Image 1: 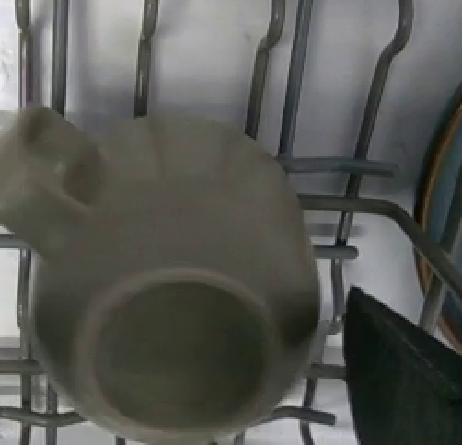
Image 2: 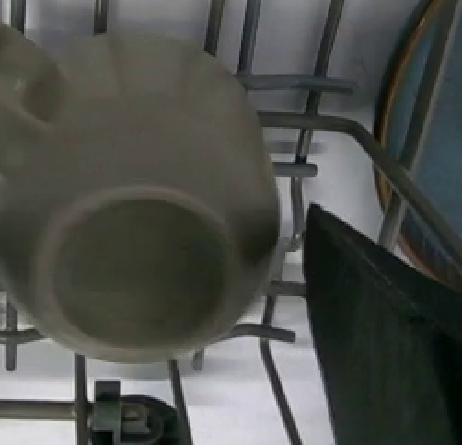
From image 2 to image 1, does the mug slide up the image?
no

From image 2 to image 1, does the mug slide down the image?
yes

